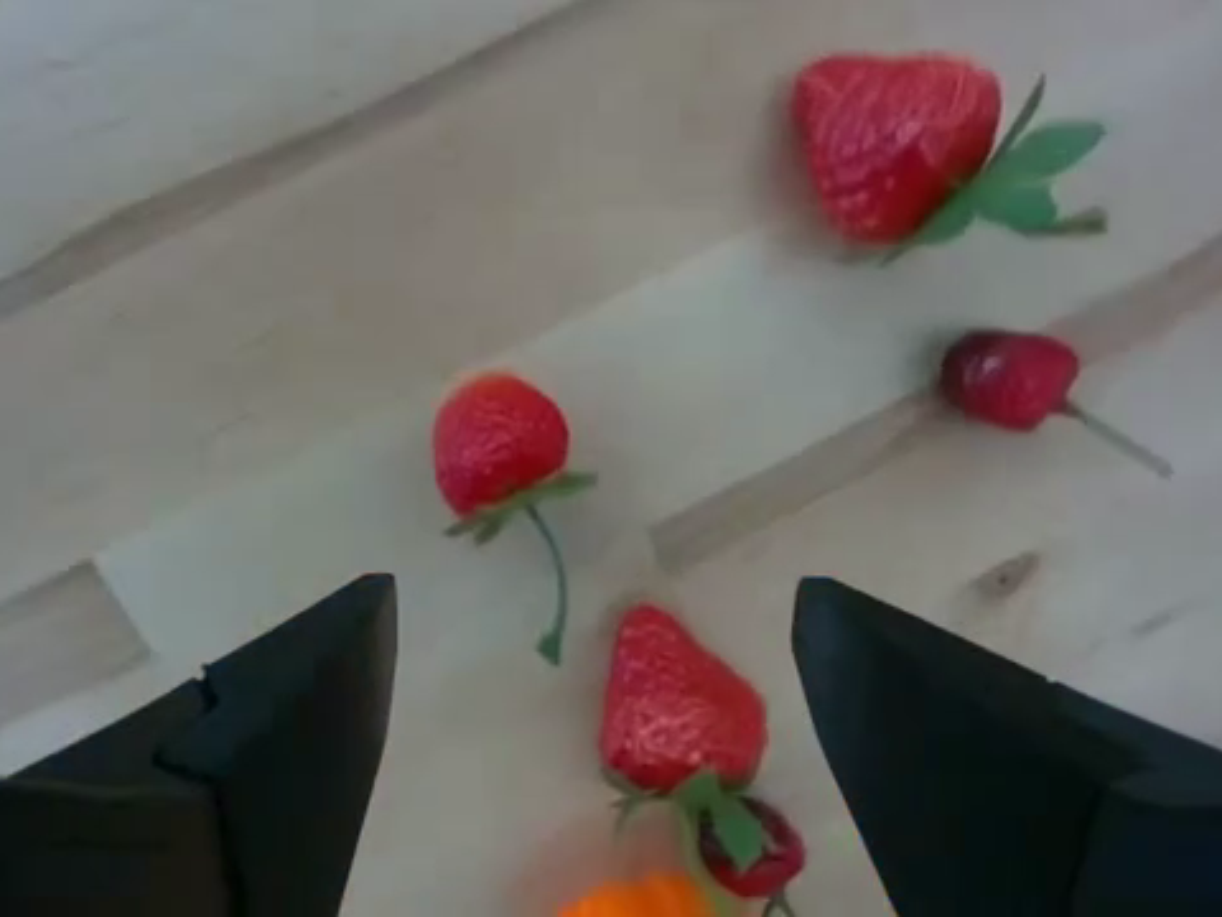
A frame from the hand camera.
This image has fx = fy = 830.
Let me know whether the small red strawberry at pixel (x=683, y=711) exceeds 64 millimeters in width. Reply YES or NO.

NO.

